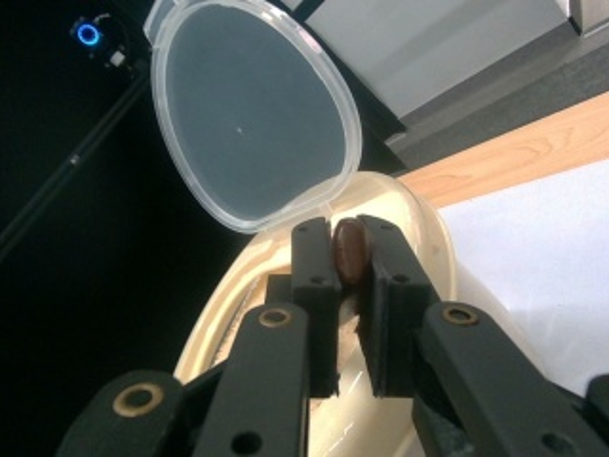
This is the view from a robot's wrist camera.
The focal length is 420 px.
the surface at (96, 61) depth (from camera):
1.24 m
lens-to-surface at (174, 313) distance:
1.24 m
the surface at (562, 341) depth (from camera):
0.24 m
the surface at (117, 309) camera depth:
1.14 m
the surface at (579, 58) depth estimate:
1.40 m
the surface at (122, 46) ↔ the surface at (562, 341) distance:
1.43 m
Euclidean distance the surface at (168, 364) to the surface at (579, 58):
1.67 m
